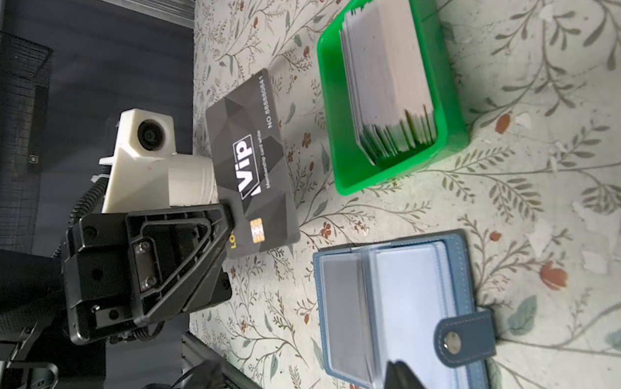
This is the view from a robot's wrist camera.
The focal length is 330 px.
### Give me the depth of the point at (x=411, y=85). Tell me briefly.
The depth of the point at (x=411, y=85) is 18.9 cm.

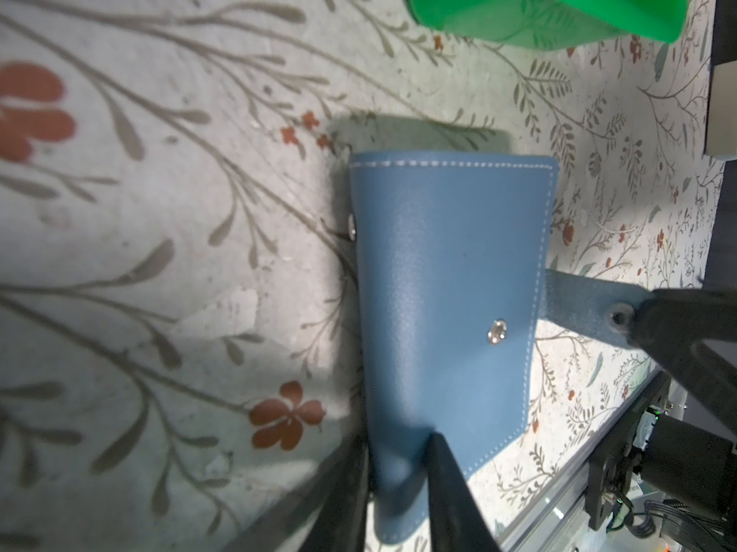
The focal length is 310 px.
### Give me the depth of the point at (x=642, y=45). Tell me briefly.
The depth of the point at (x=642, y=45) is 17.0 cm.

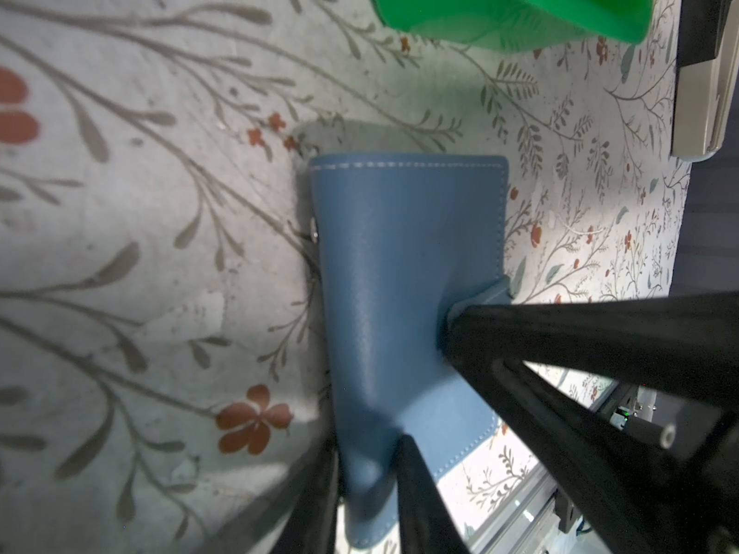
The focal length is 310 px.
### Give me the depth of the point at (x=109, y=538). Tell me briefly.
The depth of the point at (x=109, y=538) is 6.3 cm.

